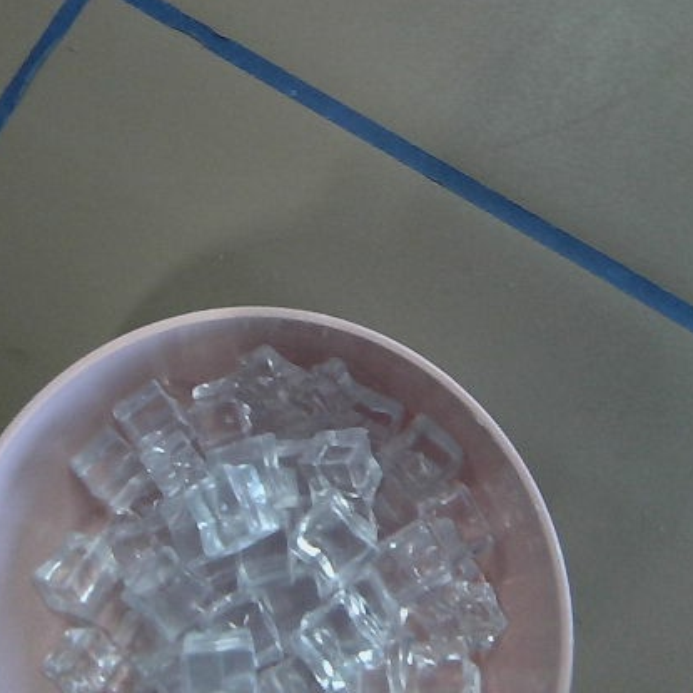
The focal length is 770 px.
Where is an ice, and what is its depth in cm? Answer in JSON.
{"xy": [74, 580], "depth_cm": 29.9}
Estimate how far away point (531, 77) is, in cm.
35.9
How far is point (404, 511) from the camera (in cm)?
28.9
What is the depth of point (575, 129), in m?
0.356
